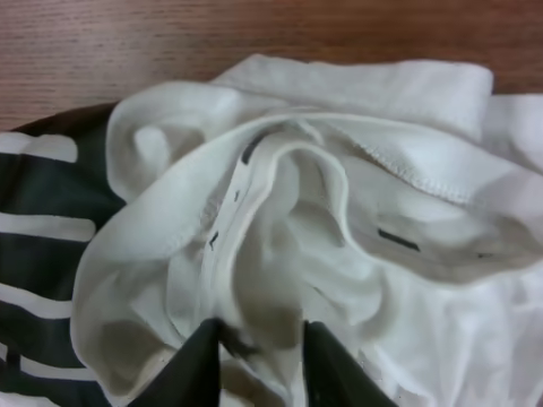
**what is distance of the spot at pixel <367, 190> to the camera
(in cm) Round it. Answer in JSON.**
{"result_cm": 12}

**Out of the spot at pixel <91, 320> and the spot at pixel <536, 131>, which is closer in? Answer in JSON.**
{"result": "spot at pixel <91, 320>"}

**distance from the spot at pixel <83, 164> to the spot at pixel <354, 297>, in cm? Round it. Answer in JSON.**
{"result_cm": 9}

